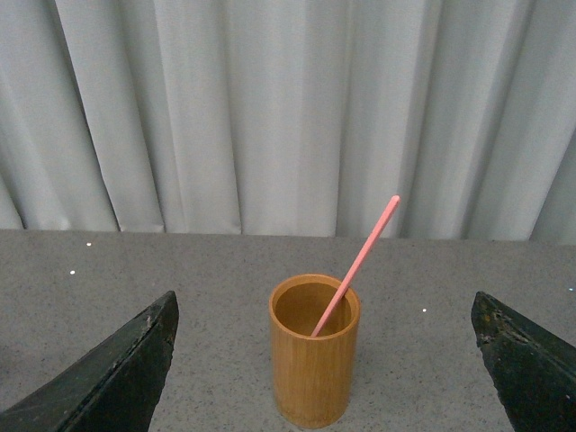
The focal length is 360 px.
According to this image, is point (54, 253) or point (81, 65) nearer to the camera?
point (81, 65)

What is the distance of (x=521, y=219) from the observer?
2.080 feet

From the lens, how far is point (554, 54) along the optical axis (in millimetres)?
514

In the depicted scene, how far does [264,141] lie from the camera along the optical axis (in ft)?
1.889

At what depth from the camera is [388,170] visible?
0.594m

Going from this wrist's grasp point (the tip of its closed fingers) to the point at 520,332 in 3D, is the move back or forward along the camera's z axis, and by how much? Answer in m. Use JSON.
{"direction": "back", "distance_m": 0.020}

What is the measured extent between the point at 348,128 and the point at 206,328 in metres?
0.377

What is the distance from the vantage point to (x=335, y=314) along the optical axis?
1.128 feet

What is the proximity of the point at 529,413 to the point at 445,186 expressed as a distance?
1.956 feet

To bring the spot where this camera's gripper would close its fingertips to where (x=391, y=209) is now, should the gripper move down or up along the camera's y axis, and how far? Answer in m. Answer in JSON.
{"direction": "up", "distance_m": 0.032}

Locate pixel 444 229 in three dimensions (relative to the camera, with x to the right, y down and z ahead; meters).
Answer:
(0.286, 0.017, 0.656)

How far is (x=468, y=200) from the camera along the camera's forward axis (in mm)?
629

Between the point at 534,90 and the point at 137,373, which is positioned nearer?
the point at 137,373

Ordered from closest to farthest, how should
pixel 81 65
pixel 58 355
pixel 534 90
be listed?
pixel 58 355, pixel 81 65, pixel 534 90

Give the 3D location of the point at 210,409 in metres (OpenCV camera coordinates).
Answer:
(-0.080, 0.194, 0.365)

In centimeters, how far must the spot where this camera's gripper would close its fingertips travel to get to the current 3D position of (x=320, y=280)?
25.1

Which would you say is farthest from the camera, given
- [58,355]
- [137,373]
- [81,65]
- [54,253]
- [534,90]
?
[54,253]

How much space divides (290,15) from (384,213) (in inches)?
12.69

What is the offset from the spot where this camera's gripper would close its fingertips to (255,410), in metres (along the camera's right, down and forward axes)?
(-0.042, 0.172, 0.263)

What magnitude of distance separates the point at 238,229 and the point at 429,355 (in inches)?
14.81

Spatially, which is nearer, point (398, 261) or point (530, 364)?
point (530, 364)

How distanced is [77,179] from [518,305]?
0.708 meters

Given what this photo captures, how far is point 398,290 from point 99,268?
461 mm

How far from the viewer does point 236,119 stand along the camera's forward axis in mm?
570

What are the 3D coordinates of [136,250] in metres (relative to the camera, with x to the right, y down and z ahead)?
(-0.256, 0.051, 0.602)

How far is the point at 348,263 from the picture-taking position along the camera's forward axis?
1.886 feet

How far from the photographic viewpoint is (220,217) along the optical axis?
2.078 feet
